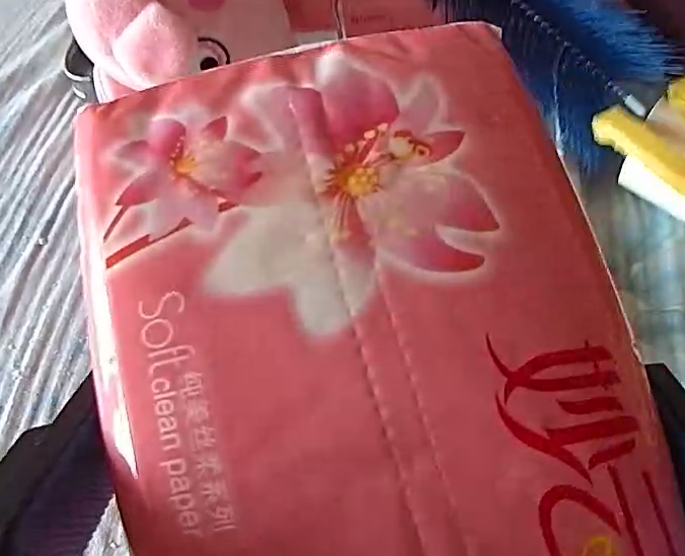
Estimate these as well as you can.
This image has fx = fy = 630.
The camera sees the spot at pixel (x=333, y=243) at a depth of 99 millimetres.
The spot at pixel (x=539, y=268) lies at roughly 96 millimetres from the camera.
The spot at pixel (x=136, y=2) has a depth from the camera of 222 millimetres.
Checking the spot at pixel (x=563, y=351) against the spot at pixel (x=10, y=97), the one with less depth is the spot at pixel (x=563, y=351).
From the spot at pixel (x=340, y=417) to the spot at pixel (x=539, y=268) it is 39 millimetres.
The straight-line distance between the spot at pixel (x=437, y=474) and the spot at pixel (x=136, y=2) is 216 millimetres.
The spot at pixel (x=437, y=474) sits 86 millimetres from the camera.
